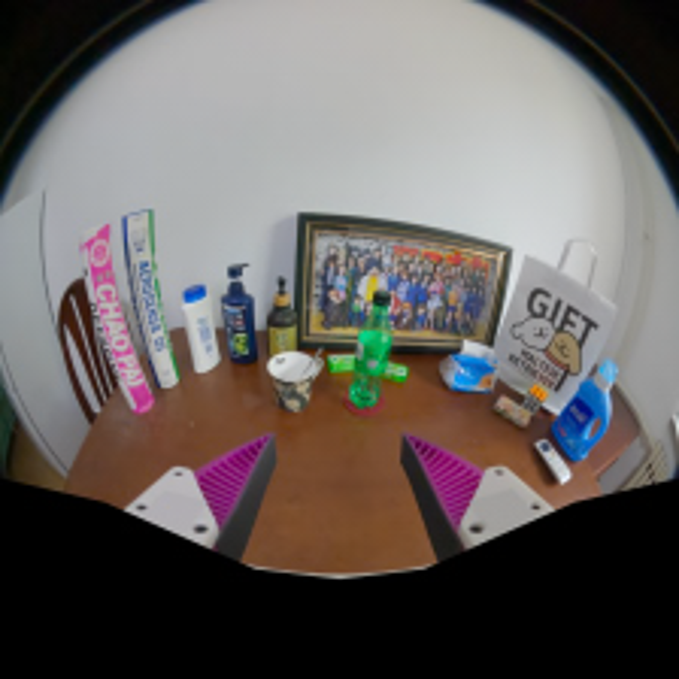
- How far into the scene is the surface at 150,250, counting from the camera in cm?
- Depth: 37.2 cm.
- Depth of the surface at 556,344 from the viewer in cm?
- It's roughly 50.5 cm from the lens.
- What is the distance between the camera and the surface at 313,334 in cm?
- It's roughly 70.7 cm from the lens.
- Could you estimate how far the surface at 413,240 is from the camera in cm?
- 64.0 cm, roughly.
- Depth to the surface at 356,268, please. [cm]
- 65.4 cm, roughly.
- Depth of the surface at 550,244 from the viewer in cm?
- It's roughly 69.5 cm from the lens.
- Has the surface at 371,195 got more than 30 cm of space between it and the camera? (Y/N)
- Y
